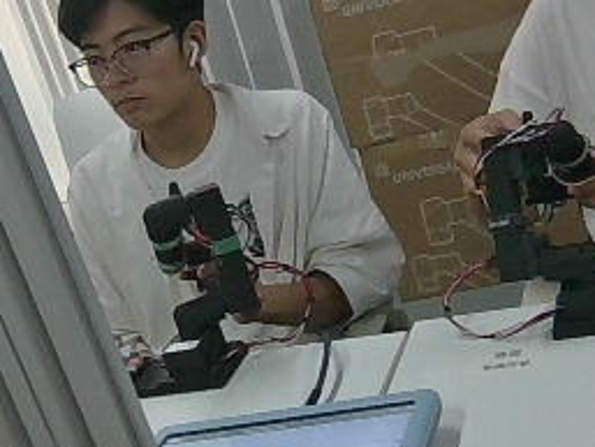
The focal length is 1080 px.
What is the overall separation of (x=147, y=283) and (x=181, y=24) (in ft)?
1.174

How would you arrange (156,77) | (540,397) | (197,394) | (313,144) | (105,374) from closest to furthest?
(105,374) → (540,397) → (197,394) → (156,77) → (313,144)

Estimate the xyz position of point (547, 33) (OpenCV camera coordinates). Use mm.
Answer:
(334, -253, 1469)

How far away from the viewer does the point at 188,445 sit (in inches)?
40.23

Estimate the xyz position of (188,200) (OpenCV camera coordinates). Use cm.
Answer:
(-12.2, -2.6, 120.7)

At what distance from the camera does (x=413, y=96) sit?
9.460ft

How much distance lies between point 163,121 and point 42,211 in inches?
40.79

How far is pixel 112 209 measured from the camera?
5.078ft

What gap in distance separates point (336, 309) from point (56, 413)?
3.227 feet

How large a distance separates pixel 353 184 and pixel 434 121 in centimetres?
141.8

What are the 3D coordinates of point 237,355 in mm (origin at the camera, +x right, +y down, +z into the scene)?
(-69, 152, 1233)

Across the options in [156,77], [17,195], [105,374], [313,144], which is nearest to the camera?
[17,195]

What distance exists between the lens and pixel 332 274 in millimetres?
1438

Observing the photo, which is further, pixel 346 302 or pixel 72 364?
pixel 346 302

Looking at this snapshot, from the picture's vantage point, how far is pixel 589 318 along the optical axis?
41.78 inches

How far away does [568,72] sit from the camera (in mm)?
1444

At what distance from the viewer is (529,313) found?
1132 millimetres

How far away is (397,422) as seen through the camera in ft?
3.077

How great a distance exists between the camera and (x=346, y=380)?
3.647 ft

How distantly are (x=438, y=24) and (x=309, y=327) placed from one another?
1625 mm

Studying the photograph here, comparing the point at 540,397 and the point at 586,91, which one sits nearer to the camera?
the point at 540,397

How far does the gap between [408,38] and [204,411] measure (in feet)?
6.134
